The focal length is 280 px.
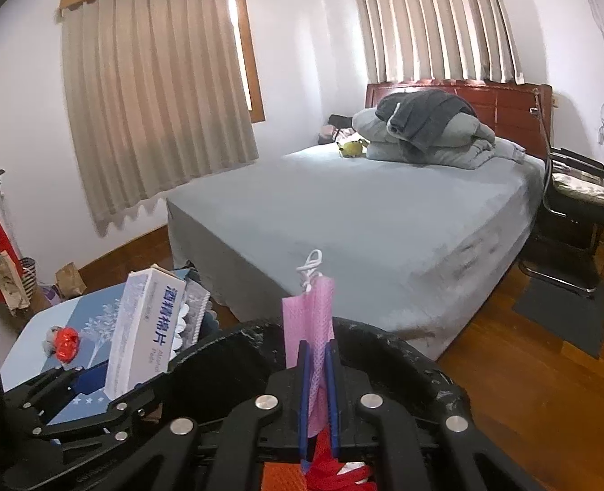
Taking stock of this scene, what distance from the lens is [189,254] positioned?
1564mm

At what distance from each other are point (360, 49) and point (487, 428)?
123.64 inches

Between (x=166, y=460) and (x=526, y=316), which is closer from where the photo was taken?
(x=166, y=460)

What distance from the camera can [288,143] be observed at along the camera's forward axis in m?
2.70

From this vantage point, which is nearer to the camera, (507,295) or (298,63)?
(507,295)

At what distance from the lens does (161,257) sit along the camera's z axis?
6.708ft

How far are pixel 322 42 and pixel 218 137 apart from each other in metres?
1.72

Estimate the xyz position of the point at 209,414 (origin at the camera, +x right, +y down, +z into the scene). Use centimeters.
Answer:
(-12.2, 21.1, 28.9)

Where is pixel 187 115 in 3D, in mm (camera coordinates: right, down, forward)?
(-938, -1084, 1943)

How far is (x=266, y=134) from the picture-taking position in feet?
8.30

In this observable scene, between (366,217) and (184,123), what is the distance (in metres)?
1.92

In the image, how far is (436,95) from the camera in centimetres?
110.0

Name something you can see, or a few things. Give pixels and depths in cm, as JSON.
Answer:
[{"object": "grey bed", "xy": [362, 213], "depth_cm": 74.7}, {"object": "pink mask", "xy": [311, 326], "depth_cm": 12.8}]

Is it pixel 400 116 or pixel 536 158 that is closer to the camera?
pixel 400 116

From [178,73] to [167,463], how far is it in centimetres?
247.9

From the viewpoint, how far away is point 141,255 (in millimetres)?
2077

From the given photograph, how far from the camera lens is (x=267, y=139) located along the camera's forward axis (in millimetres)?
2551

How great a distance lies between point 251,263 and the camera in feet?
2.21
